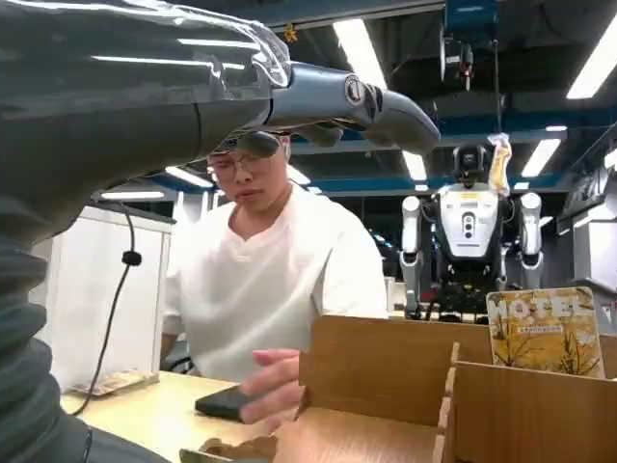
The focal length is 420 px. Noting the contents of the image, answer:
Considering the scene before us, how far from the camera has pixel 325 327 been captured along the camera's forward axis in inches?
10.17

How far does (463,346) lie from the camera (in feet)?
0.744

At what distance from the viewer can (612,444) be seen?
172 millimetres

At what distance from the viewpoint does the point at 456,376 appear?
20.2 centimetres

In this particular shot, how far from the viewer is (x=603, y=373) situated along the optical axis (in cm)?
19.1

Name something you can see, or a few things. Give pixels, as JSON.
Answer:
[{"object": "box", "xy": [531, 410]}, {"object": "patterned card", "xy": [545, 330]}]
